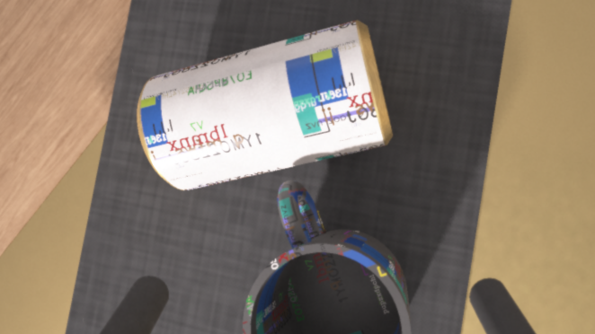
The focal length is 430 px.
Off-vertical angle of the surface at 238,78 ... 71°
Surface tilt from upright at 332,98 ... 73°
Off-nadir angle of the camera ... 14°
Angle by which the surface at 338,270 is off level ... 0°
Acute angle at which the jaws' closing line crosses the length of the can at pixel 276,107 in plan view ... 12°
